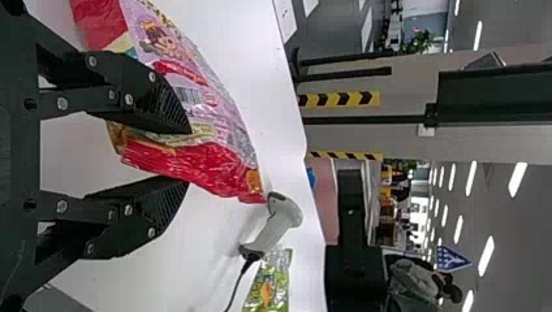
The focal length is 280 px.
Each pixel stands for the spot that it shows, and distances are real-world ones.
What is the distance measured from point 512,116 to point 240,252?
150.9cm

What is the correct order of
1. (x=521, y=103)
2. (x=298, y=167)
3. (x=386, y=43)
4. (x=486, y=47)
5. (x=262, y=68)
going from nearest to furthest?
1. (x=262, y=68)
2. (x=298, y=167)
3. (x=521, y=103)
4. (x=486, y=47)
5. (x=386, y=43)

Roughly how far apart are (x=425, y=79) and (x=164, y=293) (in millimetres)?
2631

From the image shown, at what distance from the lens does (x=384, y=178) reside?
10880 millimetres

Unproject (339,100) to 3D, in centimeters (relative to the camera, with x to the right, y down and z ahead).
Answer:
(55.5, -47.7, 249.2)

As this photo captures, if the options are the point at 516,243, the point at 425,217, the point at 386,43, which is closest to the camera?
the point at 516,243

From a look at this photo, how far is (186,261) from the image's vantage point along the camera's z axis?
0.42 m

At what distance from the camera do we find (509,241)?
15.001 ft

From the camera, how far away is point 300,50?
286.5cm

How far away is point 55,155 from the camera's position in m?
0.27

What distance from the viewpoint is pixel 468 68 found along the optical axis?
154.2 cm

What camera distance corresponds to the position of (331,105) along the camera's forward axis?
2528mm

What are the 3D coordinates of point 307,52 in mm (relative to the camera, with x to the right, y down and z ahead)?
(350, -1128, 3108)

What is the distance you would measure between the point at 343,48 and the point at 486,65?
338.7 centimetres

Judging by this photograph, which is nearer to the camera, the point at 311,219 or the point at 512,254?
the point at 311,219

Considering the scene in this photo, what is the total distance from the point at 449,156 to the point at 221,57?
257.7 cm

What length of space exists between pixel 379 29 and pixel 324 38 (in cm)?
723.2

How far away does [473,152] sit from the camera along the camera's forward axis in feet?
7.75

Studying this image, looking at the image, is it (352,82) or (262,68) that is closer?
(262,68)

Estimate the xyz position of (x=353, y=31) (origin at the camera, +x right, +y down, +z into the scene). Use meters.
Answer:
(1.492, -2.379, 5.428)

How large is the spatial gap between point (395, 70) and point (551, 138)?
1.27 m

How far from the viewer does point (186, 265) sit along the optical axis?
1.390 ft

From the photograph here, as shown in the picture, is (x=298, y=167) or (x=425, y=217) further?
(x=425, y=217)
